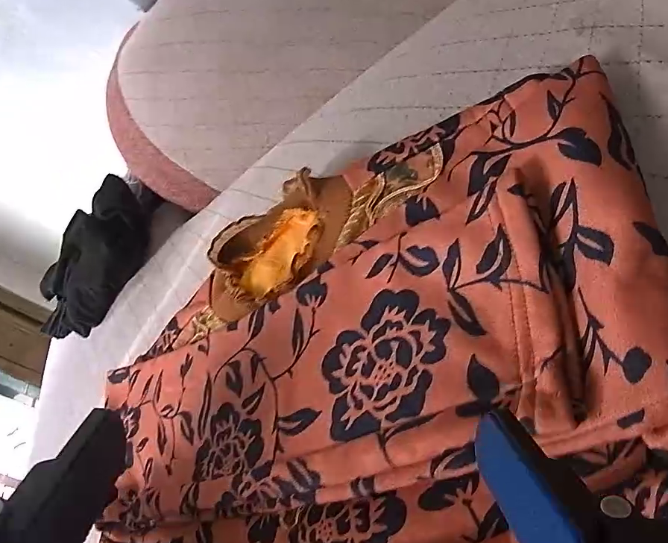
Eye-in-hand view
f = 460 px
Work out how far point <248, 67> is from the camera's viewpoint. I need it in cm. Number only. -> 46.0
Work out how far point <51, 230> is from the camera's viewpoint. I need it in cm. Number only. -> 108.0
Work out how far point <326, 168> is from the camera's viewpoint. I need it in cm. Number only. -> 37.9
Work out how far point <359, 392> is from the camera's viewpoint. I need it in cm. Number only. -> 22.5
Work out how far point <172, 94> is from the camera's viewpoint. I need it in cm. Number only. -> 49.4
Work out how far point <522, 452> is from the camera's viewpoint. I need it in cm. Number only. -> 9.0
